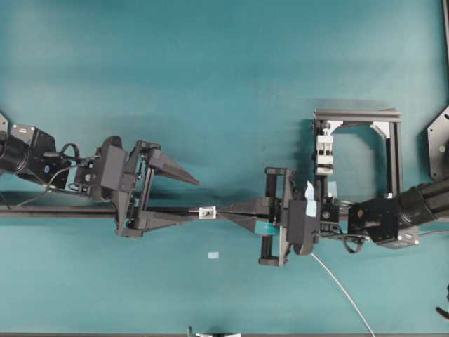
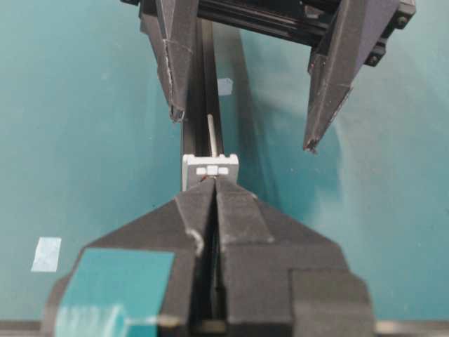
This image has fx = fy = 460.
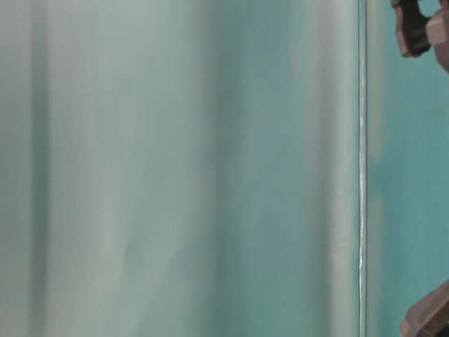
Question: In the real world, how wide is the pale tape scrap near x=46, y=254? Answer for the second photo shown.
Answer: Something like 1.2 centimetres.

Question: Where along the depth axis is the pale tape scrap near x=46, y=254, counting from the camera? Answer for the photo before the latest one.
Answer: Roughly 20.7 centimetres.

